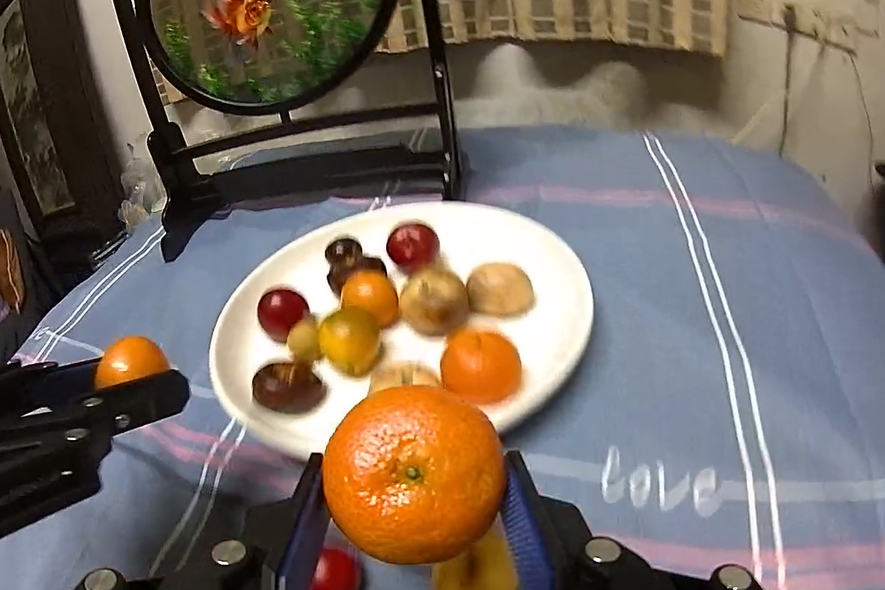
In terms of distance to the camera, between the white plate at (550, 337) and the orange at (414, 475) the larger belongs to the white plate.
